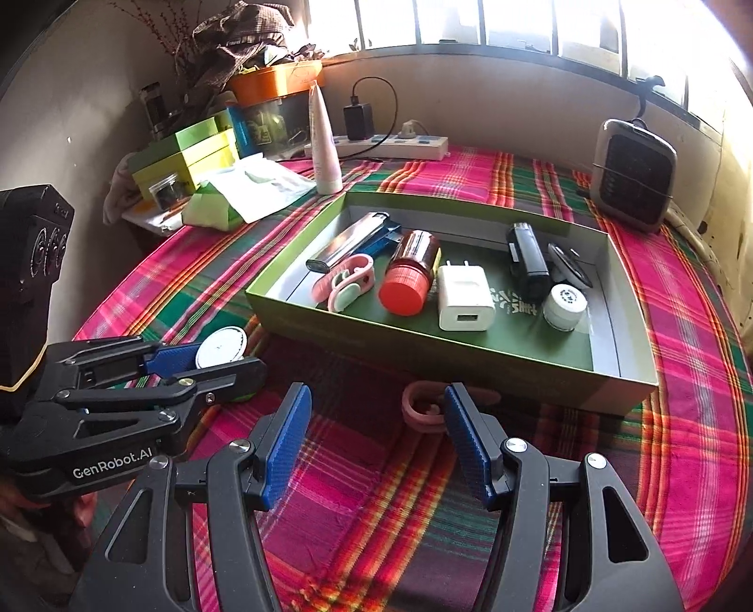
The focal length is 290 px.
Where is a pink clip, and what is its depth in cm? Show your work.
Pixel: (359, 266)
Opposite edges: (317, 302), (373, 263)
Size in pixels = √((373 − 317)² + (302 − 263)²) = 68 px
True size ≈ 4.6 cm
Distance = focal length × true size ÷ size in pixels = 290 × 4.6 ÷ 68 = 19.6 cm
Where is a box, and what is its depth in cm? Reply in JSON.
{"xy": [563, 377], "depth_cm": 11.2}
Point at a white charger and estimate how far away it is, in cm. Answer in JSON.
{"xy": [466, 304], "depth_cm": 15.7}
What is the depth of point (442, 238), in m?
0.239
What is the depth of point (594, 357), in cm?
14.5
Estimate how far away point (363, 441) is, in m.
0.134
